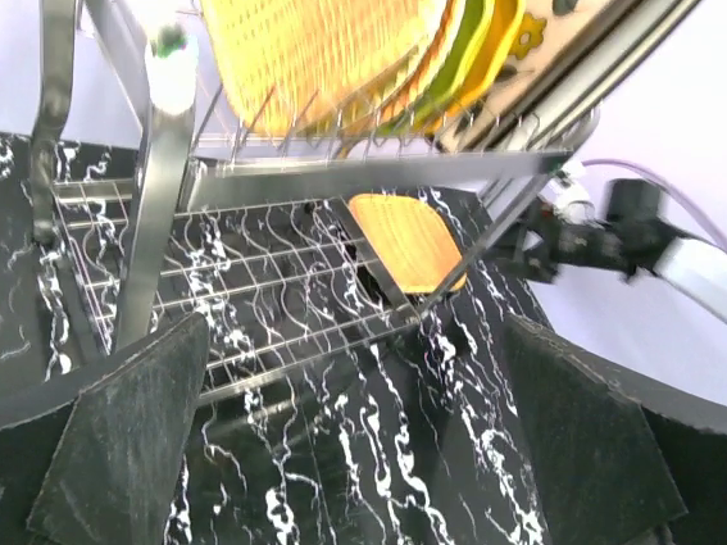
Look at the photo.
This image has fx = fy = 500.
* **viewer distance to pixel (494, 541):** 24 inches.
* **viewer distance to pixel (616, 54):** 14 inches.
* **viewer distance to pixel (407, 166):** 13 inches.
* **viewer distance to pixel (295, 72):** 13 inches.
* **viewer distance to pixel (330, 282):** 29 inches.
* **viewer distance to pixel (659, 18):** 14 inches.
